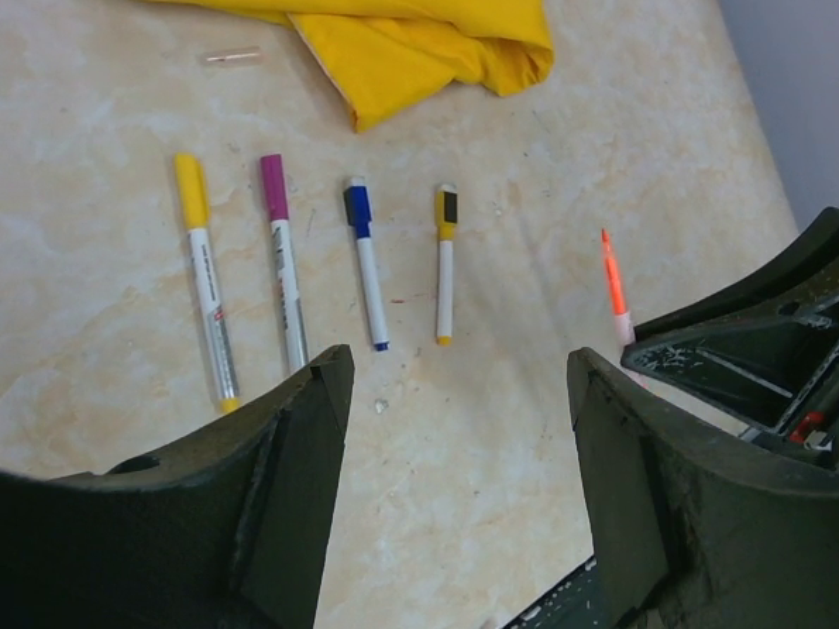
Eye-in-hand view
- Is the yellow-capped pen at (446,198) less than 60 cm from the gripper's fingertips?
- yes
- Is the blue pen at (356,195) left or right of the gripper, and by how much, in cm?
- 6.7 cm left
- What's the approach-axis offset to the magenta-capped pen at (271,164) from the fingertips, in cm?
- about 18.0 cm
- Do you know how far the fingertips are from the part-hidden yellow pen at (189,171), in cm?
- about 22.3 cm
